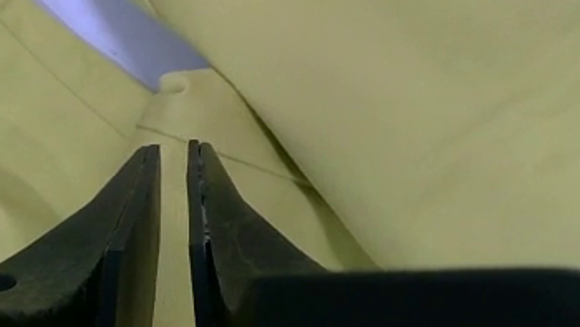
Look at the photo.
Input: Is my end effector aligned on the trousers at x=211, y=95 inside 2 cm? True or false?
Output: false
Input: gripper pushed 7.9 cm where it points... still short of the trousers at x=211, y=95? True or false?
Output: false
